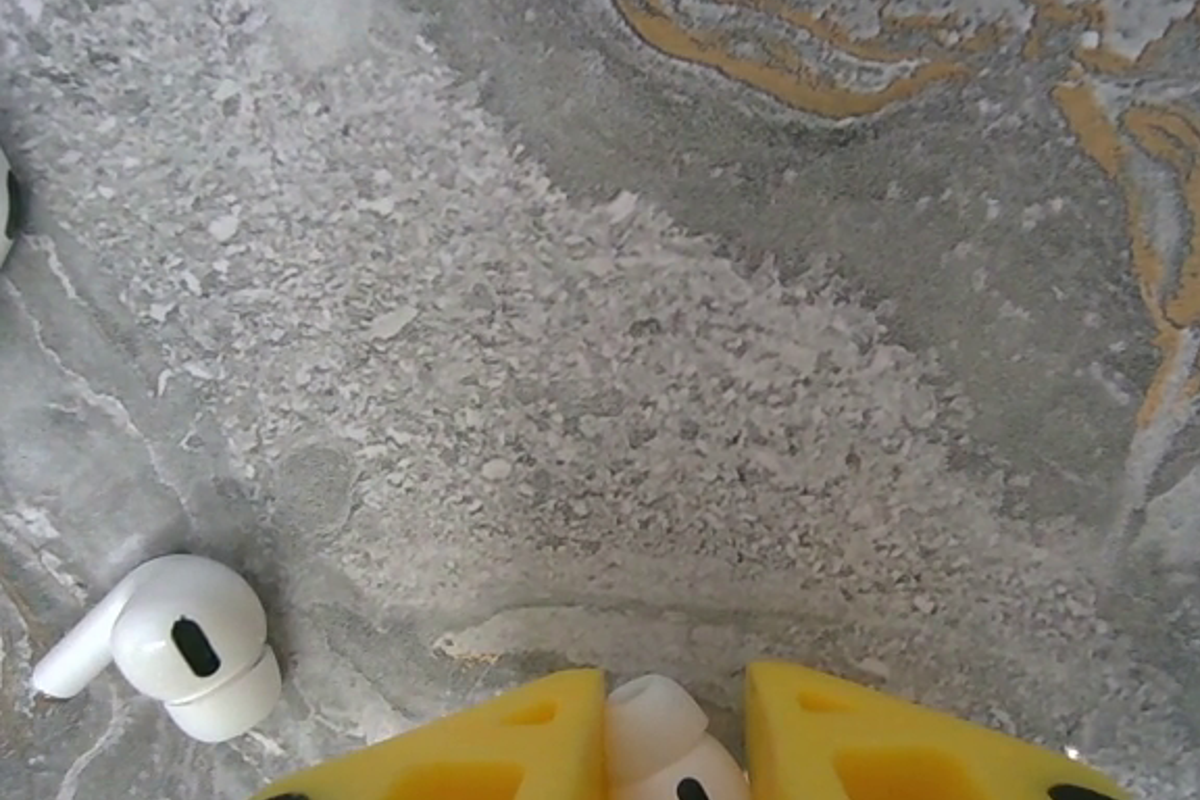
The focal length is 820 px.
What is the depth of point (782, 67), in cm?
8.2
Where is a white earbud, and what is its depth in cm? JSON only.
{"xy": [182, 626], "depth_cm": 8.8}
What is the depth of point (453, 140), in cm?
8.8
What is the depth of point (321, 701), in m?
0.103
